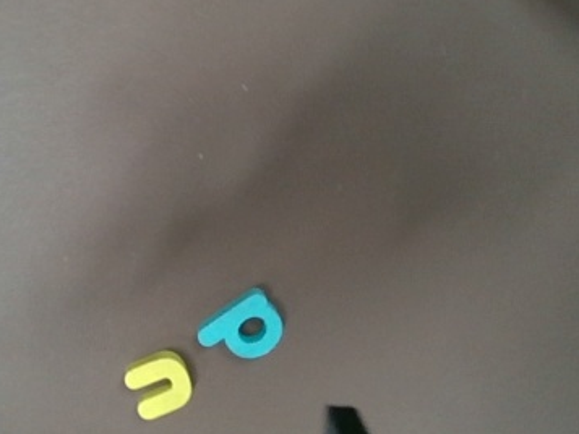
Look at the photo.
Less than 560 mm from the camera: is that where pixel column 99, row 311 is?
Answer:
Yes
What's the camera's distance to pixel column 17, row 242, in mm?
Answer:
Roughly 234 mm
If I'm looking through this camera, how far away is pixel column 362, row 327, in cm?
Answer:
Roughly 27.2 cm
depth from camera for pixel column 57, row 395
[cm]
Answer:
Roughly 24.9 cm
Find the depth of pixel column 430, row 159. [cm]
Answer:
Roughly 26.4 cm
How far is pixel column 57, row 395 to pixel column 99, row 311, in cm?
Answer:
Roughly 4.0 cm
